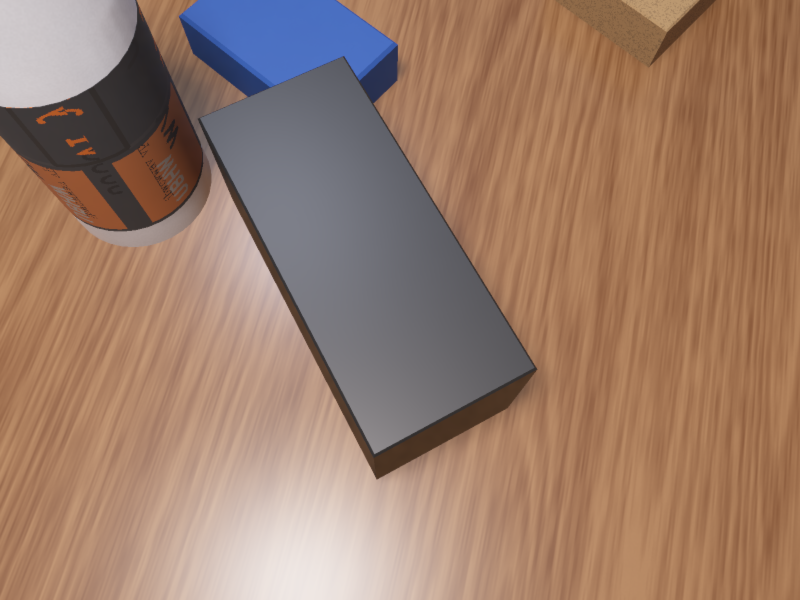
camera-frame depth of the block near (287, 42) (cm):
30.1
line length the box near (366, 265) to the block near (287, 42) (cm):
12.4
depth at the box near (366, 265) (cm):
23.0
